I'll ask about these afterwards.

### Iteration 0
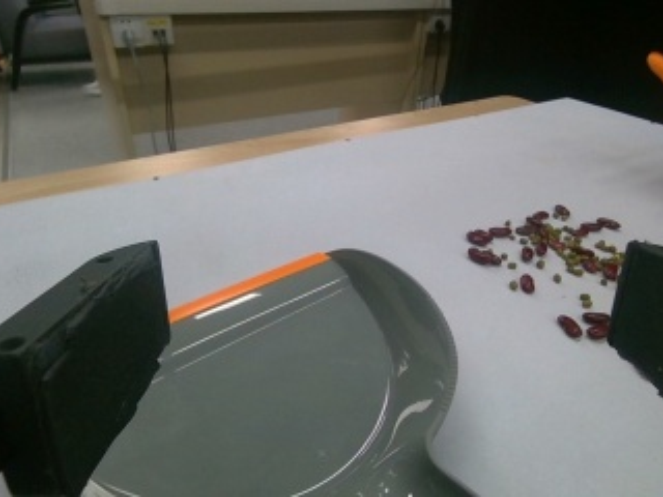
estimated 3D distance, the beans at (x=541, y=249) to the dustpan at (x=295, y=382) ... 19.8 centimetres
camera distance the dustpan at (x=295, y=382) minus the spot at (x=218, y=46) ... -125.1 centimetres
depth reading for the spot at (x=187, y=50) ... 142.1 centimetres

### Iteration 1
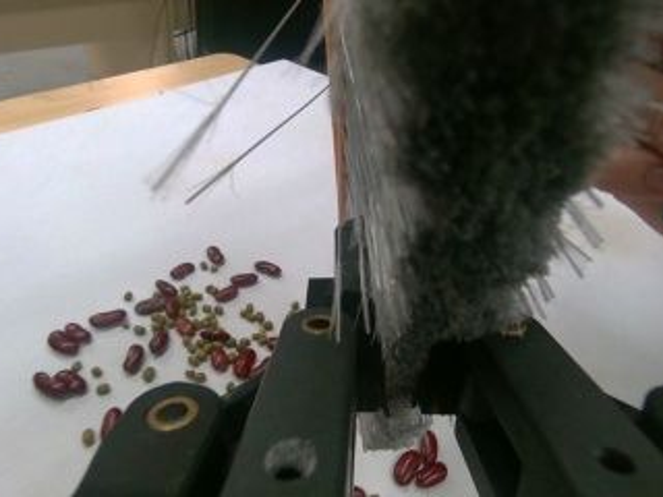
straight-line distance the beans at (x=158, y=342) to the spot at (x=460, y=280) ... 19.4 centimetres
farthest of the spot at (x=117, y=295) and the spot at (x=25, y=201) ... The spot at (x=25, y=201)
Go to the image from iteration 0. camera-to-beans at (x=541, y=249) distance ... 30.5 centimetres

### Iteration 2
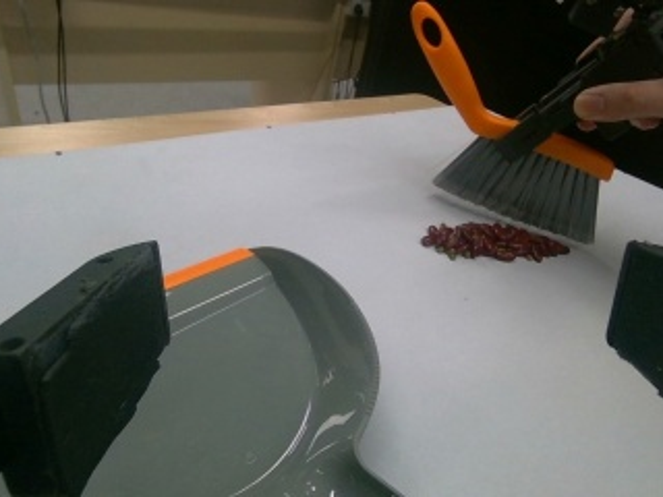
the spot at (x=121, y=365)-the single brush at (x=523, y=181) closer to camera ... The spot at (x=121, y=365)
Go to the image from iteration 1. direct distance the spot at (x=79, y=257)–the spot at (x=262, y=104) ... 27.2 centimetres
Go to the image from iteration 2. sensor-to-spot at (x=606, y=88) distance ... 29.1 centimetres
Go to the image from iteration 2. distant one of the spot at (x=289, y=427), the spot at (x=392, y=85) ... The spot at (x=392, y=85)
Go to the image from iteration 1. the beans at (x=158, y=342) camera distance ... 22.3 centimetres
